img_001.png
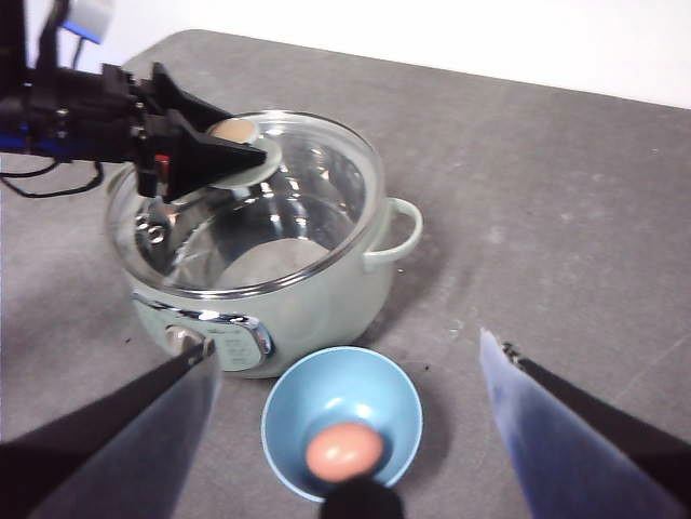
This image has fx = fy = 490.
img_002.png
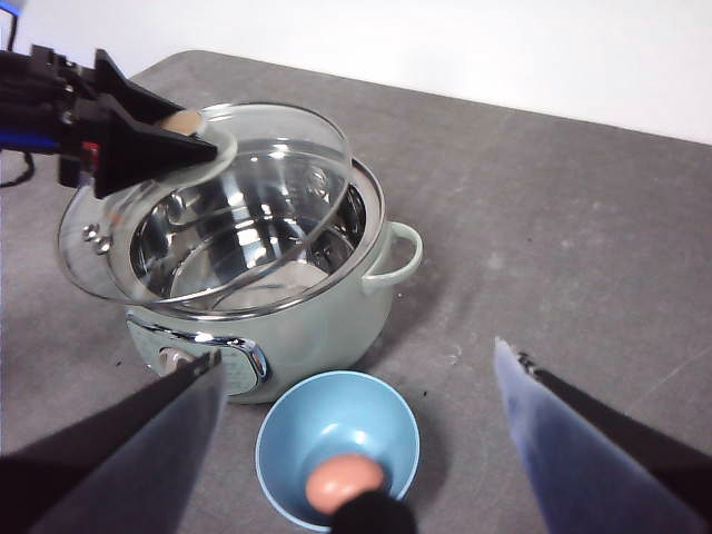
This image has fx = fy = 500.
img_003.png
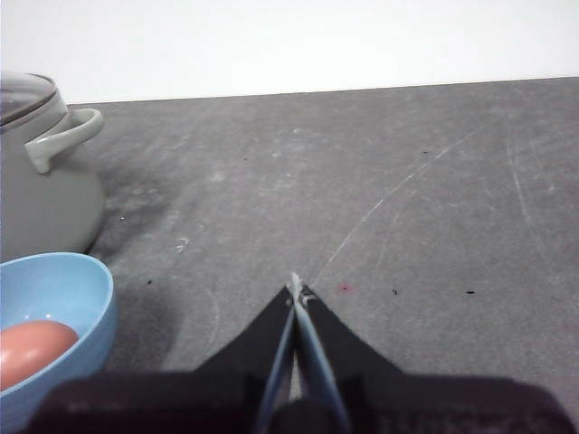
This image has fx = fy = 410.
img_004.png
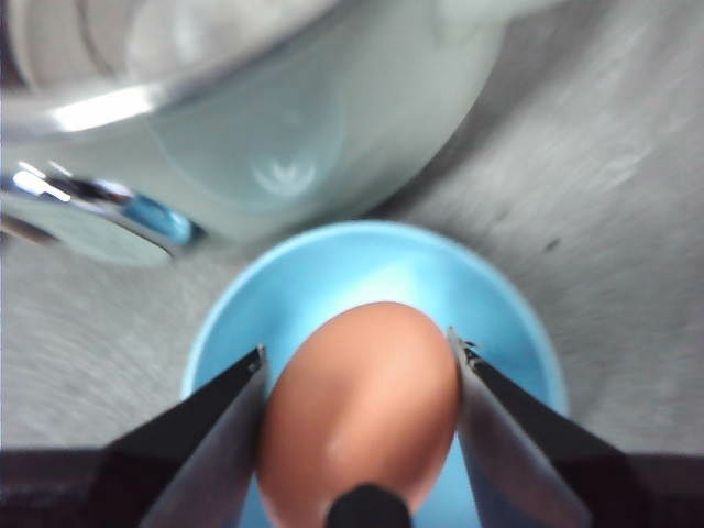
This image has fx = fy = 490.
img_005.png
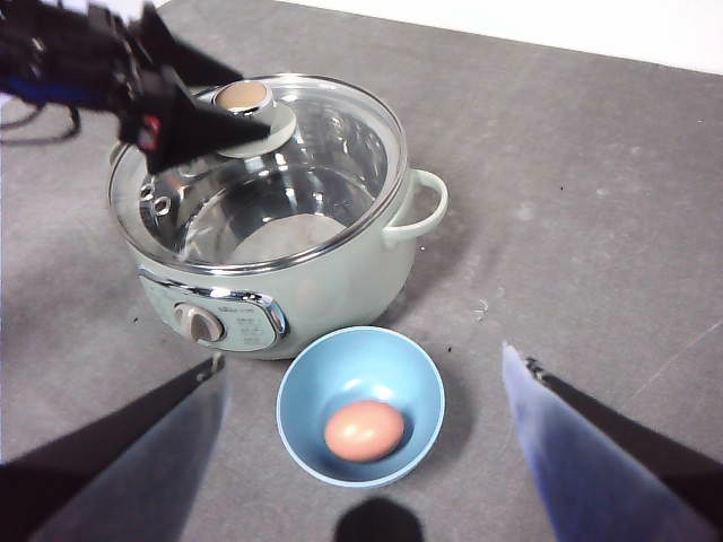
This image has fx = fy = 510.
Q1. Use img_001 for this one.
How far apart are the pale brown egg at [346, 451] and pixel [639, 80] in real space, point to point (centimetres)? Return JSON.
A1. {"answer_cm": 63.6}

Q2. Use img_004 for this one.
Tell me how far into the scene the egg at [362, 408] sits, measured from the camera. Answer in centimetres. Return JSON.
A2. {"answer_cm": 9.8}

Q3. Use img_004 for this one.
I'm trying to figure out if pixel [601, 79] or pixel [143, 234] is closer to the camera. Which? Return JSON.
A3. {"answer": "pixel [143, 234]"}

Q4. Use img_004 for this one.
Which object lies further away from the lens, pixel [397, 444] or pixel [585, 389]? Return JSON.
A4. {"answer": "pixel [585, 389]"}

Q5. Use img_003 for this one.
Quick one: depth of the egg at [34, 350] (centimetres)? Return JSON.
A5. {"answer_cm": 23.7}

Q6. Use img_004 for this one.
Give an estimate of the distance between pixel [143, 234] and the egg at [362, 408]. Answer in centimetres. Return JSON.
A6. {"answer_cm": 9.0}

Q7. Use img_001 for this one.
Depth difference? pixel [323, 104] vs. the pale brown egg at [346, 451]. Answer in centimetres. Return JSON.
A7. {"answer_cm": 39.9}

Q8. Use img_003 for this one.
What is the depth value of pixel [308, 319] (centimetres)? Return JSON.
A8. {"answer_cm": 10.3}

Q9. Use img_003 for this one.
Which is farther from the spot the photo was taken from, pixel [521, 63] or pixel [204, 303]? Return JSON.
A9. {"answer": "pixel [521, 63]"}

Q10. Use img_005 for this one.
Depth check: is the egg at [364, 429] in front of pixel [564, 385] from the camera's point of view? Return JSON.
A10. {"answer": false}

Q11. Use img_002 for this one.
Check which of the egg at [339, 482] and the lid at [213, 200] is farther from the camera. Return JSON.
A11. {"answer": "lid"}

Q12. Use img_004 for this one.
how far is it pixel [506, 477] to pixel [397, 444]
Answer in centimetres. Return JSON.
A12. {"answer_cm": 2.2}

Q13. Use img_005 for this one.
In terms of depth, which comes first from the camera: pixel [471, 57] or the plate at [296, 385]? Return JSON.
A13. {"answer": "plate at [296, 385]"}

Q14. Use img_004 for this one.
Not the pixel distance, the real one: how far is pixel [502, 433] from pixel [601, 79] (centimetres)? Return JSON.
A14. {"answer_cm": 19.5}

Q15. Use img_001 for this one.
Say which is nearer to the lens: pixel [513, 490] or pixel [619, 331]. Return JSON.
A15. {"answer": "pixel [513, 490]"}

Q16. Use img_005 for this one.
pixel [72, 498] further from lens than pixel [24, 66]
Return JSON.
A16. {"answer": false}

